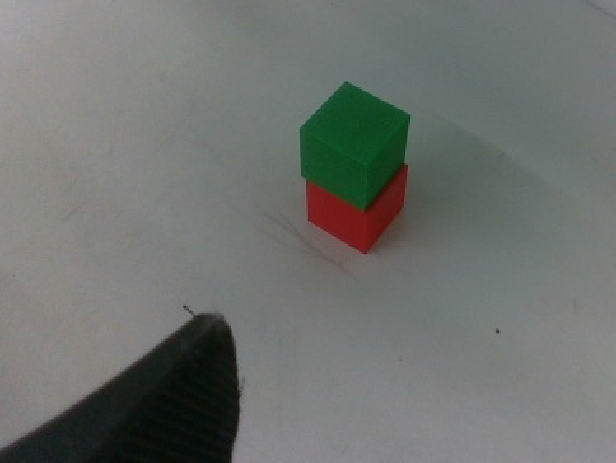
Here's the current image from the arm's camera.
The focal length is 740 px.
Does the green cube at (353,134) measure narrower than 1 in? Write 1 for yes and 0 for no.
0

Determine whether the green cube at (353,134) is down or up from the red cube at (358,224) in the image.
Up

